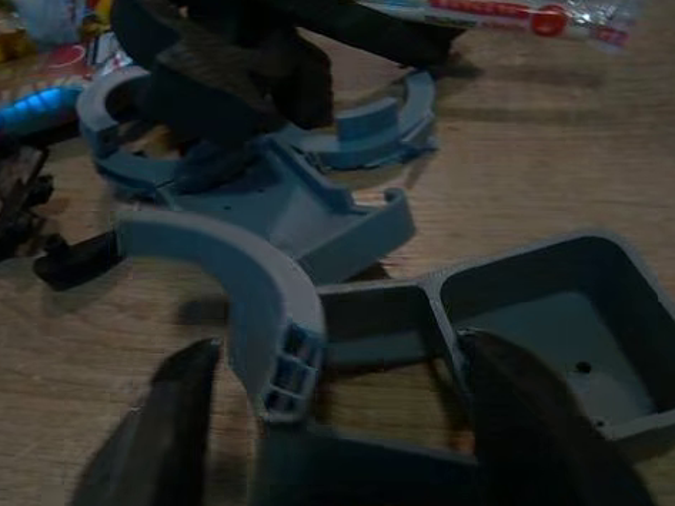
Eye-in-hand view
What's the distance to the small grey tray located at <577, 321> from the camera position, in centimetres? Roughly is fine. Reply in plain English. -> From where the picture was taken, the small grey tray located at <577, 321> is about 16 centimetres away.
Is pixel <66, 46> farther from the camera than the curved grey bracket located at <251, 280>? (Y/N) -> Y
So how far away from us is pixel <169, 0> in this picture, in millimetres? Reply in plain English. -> The z-distance from the camera to pixel <169, 0> is 179 millimetres.
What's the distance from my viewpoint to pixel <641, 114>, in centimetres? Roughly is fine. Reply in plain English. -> Relative to the camera, pixel <641, 114> sits at a depth of 23 centimetres.
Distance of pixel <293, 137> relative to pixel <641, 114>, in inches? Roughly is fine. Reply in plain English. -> The segment joining pixel <641, 114> and pixel <293, 137> has a length of 5 inches.
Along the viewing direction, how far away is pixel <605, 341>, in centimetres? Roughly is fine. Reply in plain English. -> The distance between the lens and pixel <605, 341> is 16 centimetres.
